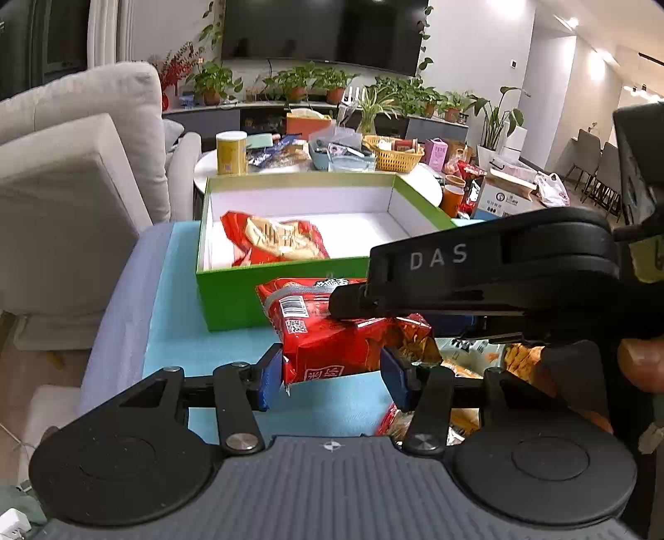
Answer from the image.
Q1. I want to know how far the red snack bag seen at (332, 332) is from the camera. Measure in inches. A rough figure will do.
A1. It's roughly 6 inches from the lens.

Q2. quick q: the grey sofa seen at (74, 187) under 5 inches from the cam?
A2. No

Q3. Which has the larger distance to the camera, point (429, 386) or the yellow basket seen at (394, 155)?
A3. My answer is the yellow basket seen at (394, 155).

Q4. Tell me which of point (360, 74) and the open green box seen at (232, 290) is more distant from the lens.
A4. Point (360, 74) is the more distant one.

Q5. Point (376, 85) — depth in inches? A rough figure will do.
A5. 84 inches, roughly.

